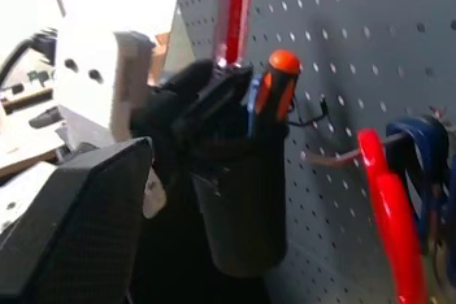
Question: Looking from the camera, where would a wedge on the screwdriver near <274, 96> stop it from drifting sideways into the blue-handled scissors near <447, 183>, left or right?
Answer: Right

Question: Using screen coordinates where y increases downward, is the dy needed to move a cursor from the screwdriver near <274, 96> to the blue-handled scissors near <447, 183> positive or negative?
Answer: Positive

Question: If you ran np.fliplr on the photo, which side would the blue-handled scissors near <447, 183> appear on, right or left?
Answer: Left

